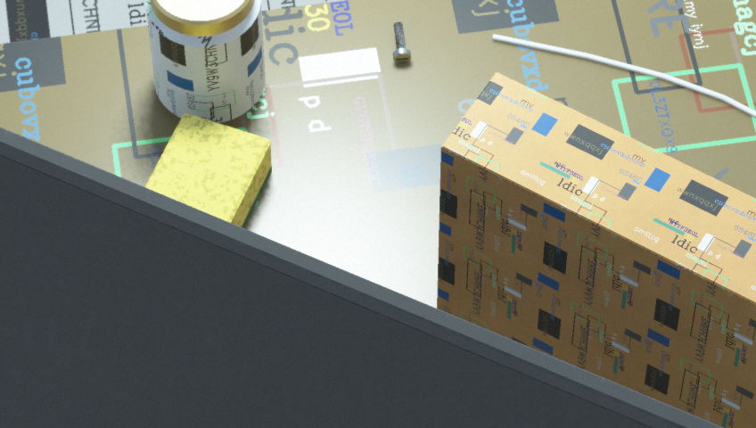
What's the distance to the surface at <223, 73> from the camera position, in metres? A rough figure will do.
Roughly 1.8m.
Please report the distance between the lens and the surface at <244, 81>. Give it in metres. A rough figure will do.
Roughly 1.8m.
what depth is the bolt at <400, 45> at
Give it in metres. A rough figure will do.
Roughly 1.9m.
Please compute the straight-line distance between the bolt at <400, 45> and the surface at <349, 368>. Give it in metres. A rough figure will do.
Roughly 0.6m.
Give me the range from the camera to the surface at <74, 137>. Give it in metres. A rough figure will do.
Roughly 1.8m.
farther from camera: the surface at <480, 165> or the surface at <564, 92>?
The surface at <564, 92>.
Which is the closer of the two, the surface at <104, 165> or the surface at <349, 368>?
The surface at <349, 368>.
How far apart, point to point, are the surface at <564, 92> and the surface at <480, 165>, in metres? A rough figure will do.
Roughly 0.4m.
